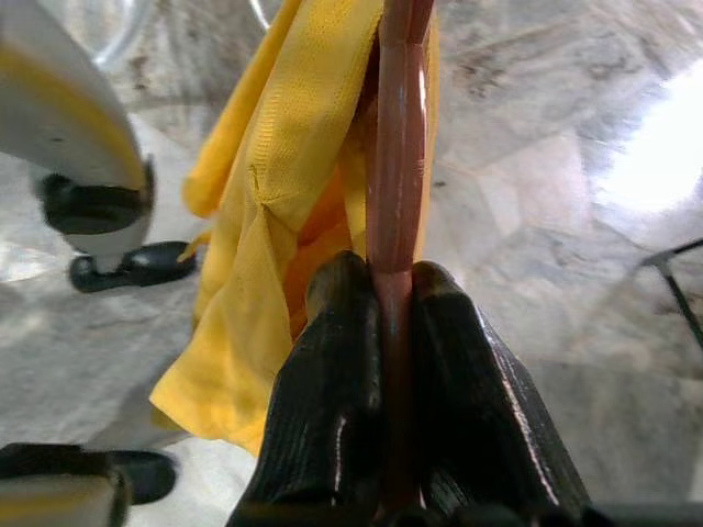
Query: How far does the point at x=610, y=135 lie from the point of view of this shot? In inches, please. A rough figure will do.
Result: 46 in
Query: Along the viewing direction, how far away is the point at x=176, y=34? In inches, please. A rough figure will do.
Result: 36 in
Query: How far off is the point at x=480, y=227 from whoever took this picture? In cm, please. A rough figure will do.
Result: 95 cm
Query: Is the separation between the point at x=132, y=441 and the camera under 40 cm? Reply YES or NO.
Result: NO
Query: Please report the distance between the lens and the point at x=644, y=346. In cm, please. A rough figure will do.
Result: 97 cm
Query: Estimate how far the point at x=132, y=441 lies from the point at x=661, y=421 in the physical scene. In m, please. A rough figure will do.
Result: 1.00 m
